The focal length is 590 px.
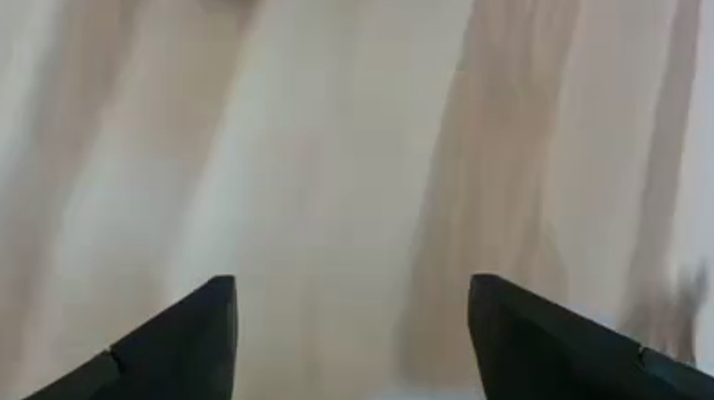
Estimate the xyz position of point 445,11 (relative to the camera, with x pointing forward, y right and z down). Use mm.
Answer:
(251, 36, -79)

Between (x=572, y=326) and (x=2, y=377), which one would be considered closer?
(x=572, y=326)

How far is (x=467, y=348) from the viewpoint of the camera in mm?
238

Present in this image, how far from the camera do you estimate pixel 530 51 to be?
25.7 centimetres

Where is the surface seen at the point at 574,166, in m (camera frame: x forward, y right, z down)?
(0.256, 0.090, -0.014)

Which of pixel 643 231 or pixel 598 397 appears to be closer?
pixel 598 397

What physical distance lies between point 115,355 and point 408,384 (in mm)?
177

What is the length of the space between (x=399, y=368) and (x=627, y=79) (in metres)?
0.157

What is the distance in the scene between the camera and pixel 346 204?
0.769ft

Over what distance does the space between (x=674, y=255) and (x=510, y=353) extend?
0.662 feet

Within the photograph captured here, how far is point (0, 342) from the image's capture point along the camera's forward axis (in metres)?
0.203

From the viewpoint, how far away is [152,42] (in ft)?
0.738

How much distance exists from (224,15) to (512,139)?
12.8 cm

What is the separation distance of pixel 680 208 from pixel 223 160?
0.194m

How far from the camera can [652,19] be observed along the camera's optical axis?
0.270m

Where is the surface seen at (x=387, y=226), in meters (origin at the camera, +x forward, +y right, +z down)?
(0.237, 0.011, 0.010)

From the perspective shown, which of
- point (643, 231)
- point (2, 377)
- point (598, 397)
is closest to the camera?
point (598, 397)

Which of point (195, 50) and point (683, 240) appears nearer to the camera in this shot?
point (195, 50)

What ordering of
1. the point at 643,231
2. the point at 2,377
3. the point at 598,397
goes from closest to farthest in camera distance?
the point at 598,397 → the point at 2,377 → the point at 643,231

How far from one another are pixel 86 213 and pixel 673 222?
24.0cm

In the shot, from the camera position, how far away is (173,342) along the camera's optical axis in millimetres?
74

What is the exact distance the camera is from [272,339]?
22.3 centimetres

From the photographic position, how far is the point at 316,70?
23.7 centimetres
